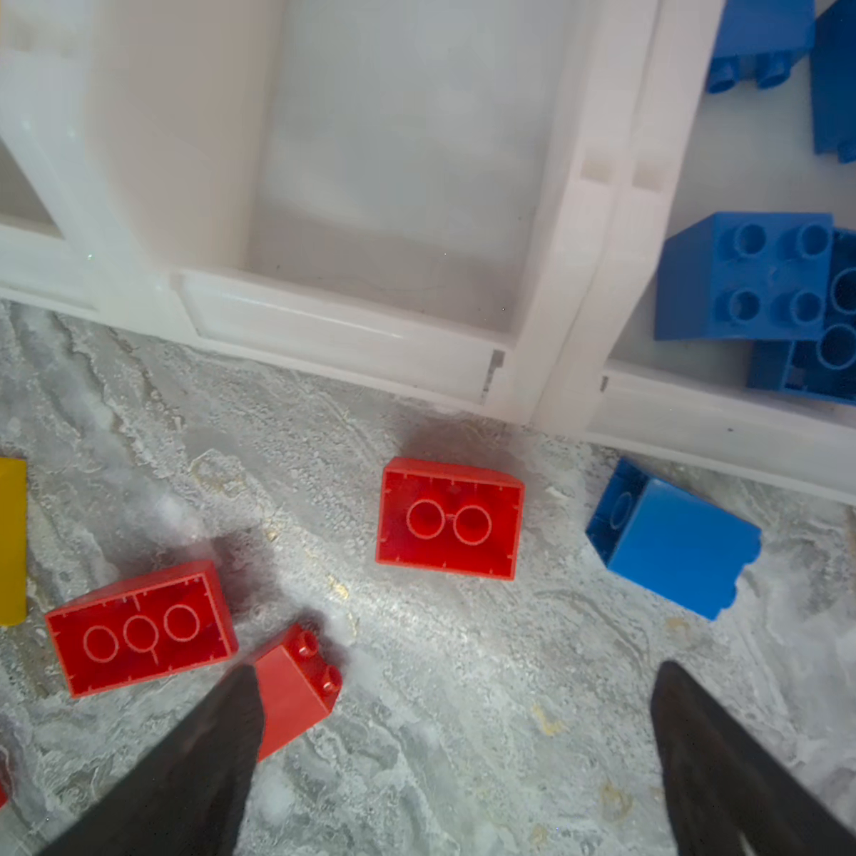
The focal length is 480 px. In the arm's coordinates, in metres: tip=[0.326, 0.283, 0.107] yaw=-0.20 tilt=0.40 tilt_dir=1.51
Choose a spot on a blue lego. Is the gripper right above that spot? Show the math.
Blue lego: at (665, 539)
Where the gripper would land: (459, 559)
Error right in the image ~ 0.065 m
Error up in the image ~ 0.010 m
Image right, in the arm's axes = (cos(yaw), sin(yaw)) = (cos(-0.20), sin(-0.20)) = (0.980, -0.199)
Image up, in the arm's axes = (-sin(yaw), cos(yaw)) = (0.199, 0.980)
Move = error right * image right + error up * image up = 0.065 * (0.980, -0.199) + 0.010 * (0.199, 0.980) = (0.066, -0.003) m
Target = tip + move = (0.326, 0.283) + (0.066, -0.003) = (0.392, 0.280) m
Length of the move = sqrt(0.066**2 + (-0.003)**2) = 0.066 m
Lined up (within 0.02 m)? 0.066 >= 0.02, so no
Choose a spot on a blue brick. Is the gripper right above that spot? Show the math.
Blue brick: at (745, 265)
Where the gripper would land: (459, 559)
Error right in the image ~ 0.080 m
Error up in the image ~ 0.086 m
Image right, in the arm's axes = (cos(yaw), sin(yaw)) = (cos(-0.20), sin(-0.20)) = (0.980, -0.199)
Image up, in the arm's axes = (-sin(yaw), cos(yaw)) = (0.199, 0.980)
Move = error right * image right + error up * image up = 0.080 * (0.980, -0.199) + 0.086 * (0.199, 0.980) = (0.096, 0.068) m
Target = tip + move = (0.326, 0.283) + (0.096, 0.068) = (0.422, 0.351) m
Length of the move = sqrt(0.096**2 + 0.068**2) = 0.118 m
Lined up (within 0.02 m)? 0.118 >= 0.02, so no
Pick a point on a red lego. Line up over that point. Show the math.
Red lego: at (151, 625)
Where the gripper would land: (459, 559)
Error right in the image ~ -0.112 m
Error up in the image ~ -0.026 m
Image right, in the arm's axes = (cos(yaw), sin(yaw)) = (cos(-0.20), sin(-0.20)) = (0.980, -0.199)
Image up, in the arm's axes = (-sin(yaw), cos(yaw)) = (0.199, 0.980)
Move = error right * image right + error up * image up = -0.112 * (0.980, -0.199) + (-0.026) * (0.199, 0.980) = (-0.115, -0.003) m
Target = tip + move = (0.326, 0.283) + (-0.115, -0.003) = (0.211, 0.280) m
Length of the move = sqrt((-0.115)**2 + (-0.003)**2) = 0.115 m
Lined up to begin with (within 0.02 m)? 0.115 >= 0.02, so no
